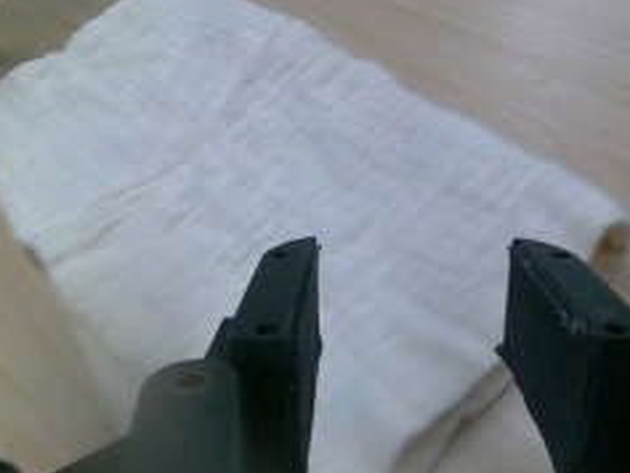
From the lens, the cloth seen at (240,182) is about 22.0 cm away.
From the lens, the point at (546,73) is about 20.6 cm away.
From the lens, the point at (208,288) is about 19.2 cm away.
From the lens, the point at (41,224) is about 24.0 cm away.
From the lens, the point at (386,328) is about 16.2 cm away.
